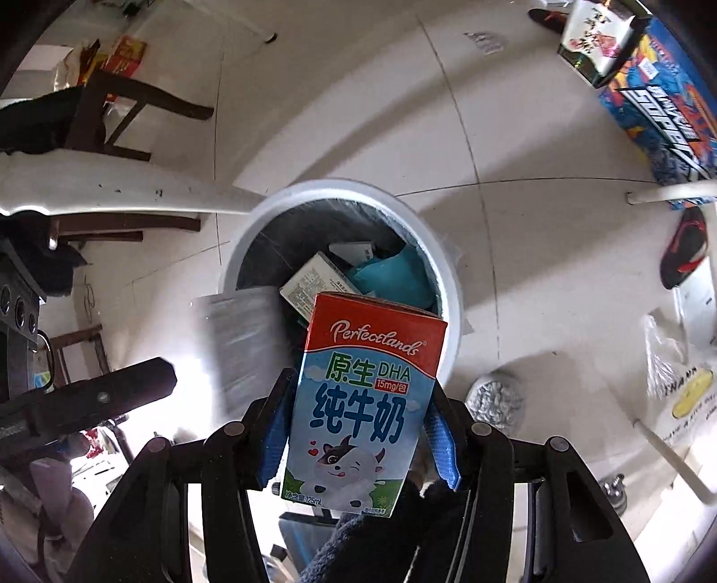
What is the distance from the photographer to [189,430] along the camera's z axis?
0.816 m

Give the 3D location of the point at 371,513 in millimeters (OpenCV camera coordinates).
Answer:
(6, 84, 88)

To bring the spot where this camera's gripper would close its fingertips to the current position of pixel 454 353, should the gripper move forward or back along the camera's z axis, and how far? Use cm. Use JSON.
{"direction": "forward", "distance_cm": 7.3}

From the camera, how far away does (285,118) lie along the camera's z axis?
0.504 metres

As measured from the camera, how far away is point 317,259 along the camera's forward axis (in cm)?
31.8

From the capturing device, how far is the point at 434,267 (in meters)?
0.199

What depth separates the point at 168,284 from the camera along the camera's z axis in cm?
71.7

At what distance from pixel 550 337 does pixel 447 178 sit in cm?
33.1

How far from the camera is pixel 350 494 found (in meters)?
0.089

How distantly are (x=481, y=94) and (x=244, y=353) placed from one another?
57.4 cm

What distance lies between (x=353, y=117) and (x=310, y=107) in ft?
0.363

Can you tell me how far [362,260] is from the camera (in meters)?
0.357

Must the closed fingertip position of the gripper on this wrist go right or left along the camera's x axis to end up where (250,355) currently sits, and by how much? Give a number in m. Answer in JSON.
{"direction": "left", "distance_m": 0.120}

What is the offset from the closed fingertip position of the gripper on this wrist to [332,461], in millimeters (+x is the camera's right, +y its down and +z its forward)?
(-10, 21, -40)

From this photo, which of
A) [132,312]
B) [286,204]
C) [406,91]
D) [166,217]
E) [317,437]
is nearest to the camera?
[317,437]

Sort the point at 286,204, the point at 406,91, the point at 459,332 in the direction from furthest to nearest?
1. the point at 406,91
2. the point at 286,204
3. the point at 459,332

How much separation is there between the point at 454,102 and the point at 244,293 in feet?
1.583

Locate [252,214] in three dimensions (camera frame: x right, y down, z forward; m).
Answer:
(-0.101, -0.088, 0.245)

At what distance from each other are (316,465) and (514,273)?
17.15 inches

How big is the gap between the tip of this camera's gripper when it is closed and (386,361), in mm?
41

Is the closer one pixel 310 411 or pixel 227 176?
pixel 310 411

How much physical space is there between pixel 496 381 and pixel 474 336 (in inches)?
3.48

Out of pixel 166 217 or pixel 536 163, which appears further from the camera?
pixel 166 217

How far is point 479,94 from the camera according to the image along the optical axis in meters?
0.365

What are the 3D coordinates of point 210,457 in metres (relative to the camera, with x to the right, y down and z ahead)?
(-0.041, 0.042, 0.060)

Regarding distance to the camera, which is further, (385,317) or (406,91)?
(406,91)

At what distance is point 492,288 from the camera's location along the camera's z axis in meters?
0.423
